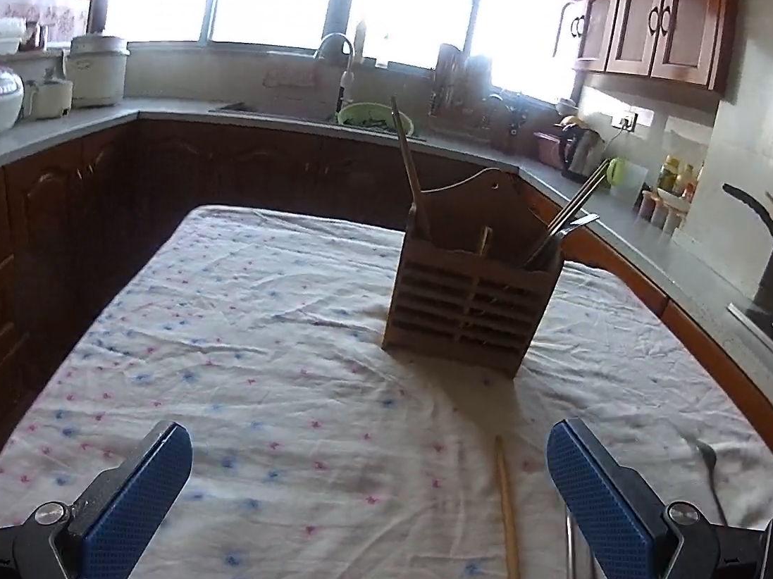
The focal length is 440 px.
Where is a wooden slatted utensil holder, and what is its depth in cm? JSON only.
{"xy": [473, 298], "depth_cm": 39.8}
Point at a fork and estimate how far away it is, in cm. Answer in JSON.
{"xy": [709, 463], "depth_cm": 32.1}
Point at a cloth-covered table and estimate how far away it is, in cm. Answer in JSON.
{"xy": [273, 370], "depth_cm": 37.0}
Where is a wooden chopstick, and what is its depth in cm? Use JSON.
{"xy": [511, 575], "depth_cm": 22.6}
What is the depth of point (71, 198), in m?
1.088
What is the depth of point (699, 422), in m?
0.392
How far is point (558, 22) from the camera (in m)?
1.688
